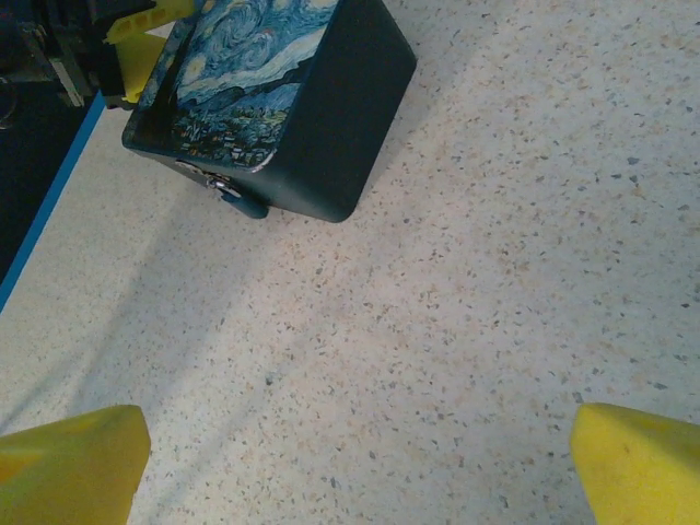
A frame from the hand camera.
Length of the straight line joining the padlock at 225,188 and the point at 120,170? Round it. Don't use digits. Answer: Eleven inches
I want the one farther from the camera, the padlock at 225,188 or the point at 312,124. Answer: The padlock at 225,188
Checking: how far is the point at 73,481 from the point at 312,124? Round it. Don't use digits. Answer: Seven inches
So which is further, the point at 83,370 or the point at 440,299? Answer: The point at 83,370
